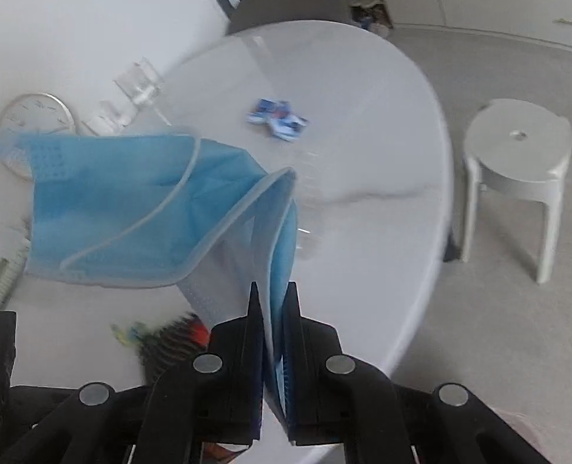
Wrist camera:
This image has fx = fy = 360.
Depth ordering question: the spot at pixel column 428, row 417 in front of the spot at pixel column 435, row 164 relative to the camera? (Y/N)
Y
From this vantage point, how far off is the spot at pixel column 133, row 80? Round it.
89 centimetres
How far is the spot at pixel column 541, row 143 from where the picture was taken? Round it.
68 centimetres
